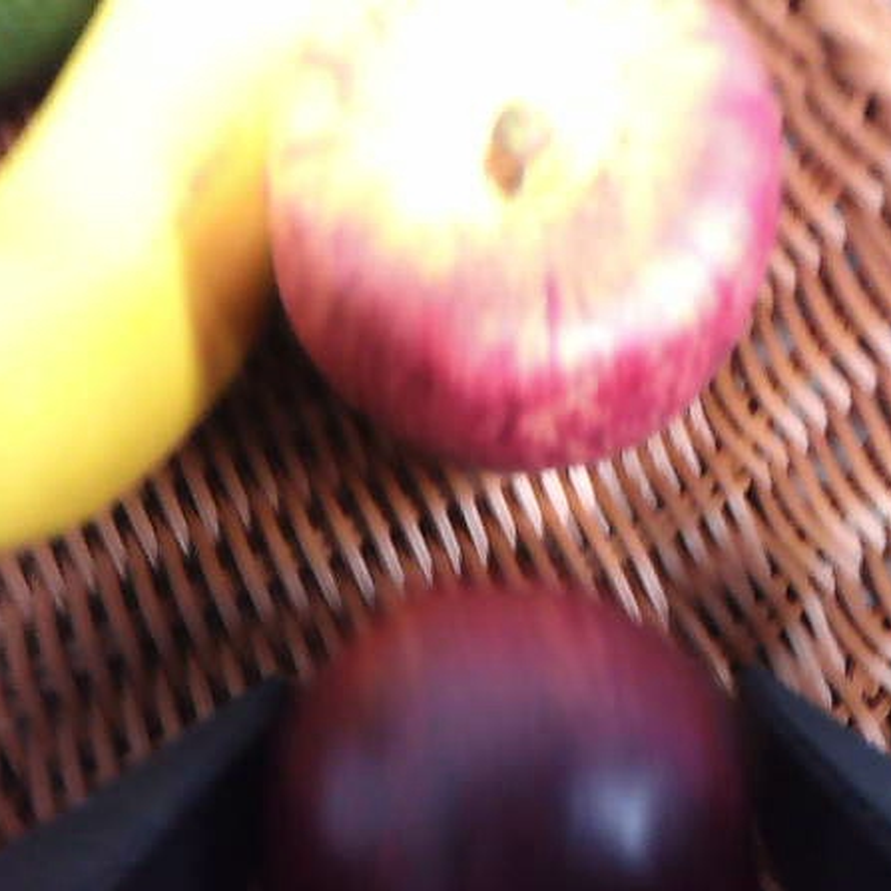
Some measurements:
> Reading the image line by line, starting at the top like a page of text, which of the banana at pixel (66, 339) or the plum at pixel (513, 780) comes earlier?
the banana
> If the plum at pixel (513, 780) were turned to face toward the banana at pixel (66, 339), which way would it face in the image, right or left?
left
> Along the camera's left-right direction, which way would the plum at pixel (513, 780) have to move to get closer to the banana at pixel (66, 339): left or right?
left
